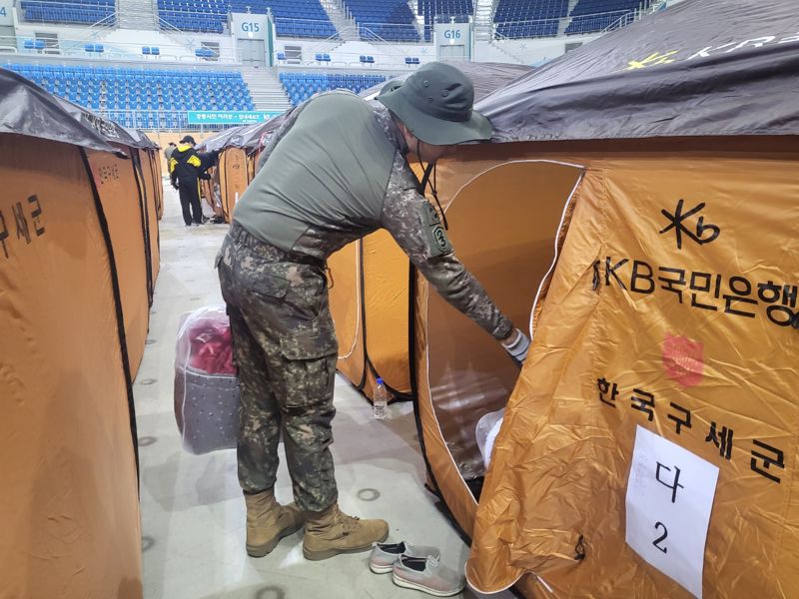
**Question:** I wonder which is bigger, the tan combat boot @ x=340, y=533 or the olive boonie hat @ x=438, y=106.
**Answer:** the olive boonie hat

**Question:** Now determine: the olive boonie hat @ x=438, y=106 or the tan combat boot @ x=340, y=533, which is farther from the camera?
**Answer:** the tan combat boot

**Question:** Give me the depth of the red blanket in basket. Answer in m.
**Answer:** 2.42 m

